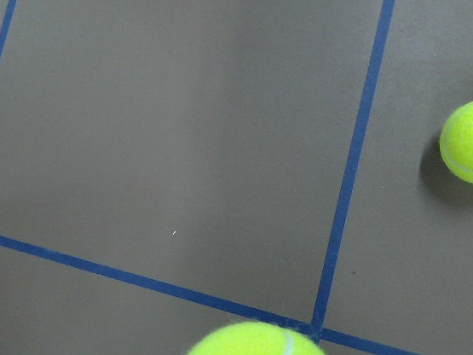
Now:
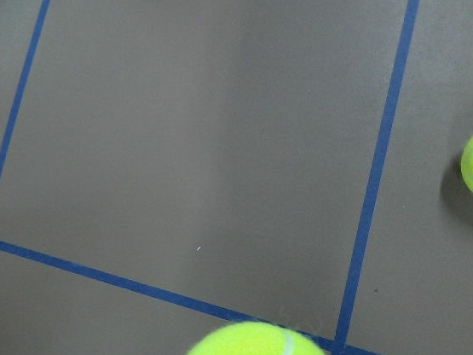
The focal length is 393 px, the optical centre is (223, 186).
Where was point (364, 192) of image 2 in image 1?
[342, 173]
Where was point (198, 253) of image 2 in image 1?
[174, 237]
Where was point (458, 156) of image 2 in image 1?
[437, 134]
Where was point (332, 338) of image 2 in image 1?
[309, 321]
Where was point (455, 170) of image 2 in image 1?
[434, 148]
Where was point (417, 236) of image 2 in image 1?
[395, 217]
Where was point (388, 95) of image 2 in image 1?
[367, 73]
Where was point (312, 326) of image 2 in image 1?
[290, 309]
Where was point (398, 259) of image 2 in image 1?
[376, 241]
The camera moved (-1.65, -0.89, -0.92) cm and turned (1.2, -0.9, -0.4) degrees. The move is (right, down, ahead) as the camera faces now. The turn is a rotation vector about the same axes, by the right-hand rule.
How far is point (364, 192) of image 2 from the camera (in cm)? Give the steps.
Match in image 1: (342, 173)
Lens distortion: small
With the camera's turn undone = (342, 173) rotated by (-1.2, 0.9, 0.4) degrees = (349, 182)
Disparity in x = 349 - 364 = -15 px
Pixels from centre = 349 - 223 = 126 px
Depth = (focal length * move right - pixels from centre * move ahead) / disparity = (393 * (-1.65) - 126 * (-0.92)) / (-15) = (-648.45 - (-115.92)) / (-15) = -532.53 / (-15) = 35.5 cm
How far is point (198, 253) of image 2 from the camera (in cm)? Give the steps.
Match in image 1: (174, 237)
Lens distortion: small
With the camera's turn undone = (174, 237) rotated by (-1.2, 0.9, 0.4) degrees = (180, 245)
Disparity in x = 180 - 198 = -18 px
Pixels from centre = 180 - 223 = -43 px
Depth = (focal length * move right - pixels from centre * move ahead) / disparity = (393 * (-1.65) - (-43) * (-0.92)) / (-18) = (-648.45 - 39.56) / (-18) = -688.01 / (-18) = 38.2 cm
